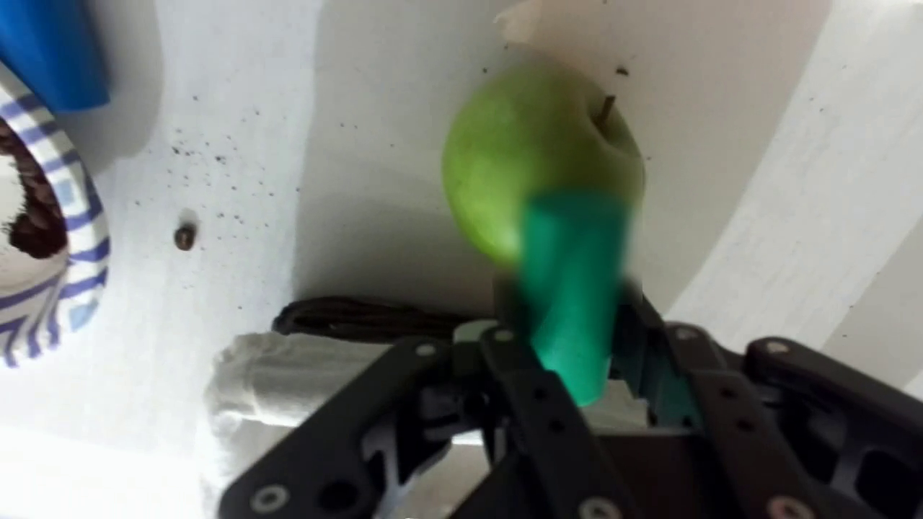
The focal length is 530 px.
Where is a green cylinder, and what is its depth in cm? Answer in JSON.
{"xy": [573, 246], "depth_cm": 14.0}
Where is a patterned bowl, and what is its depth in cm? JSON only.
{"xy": [83, 217], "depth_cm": 18.9}
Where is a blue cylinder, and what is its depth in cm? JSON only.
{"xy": [54, 53], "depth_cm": 17.5}
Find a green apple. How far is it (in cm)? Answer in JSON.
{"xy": [519, 145], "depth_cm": 16.8}
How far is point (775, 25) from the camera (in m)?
0.21
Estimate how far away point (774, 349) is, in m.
0.12
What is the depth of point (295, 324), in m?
0.22
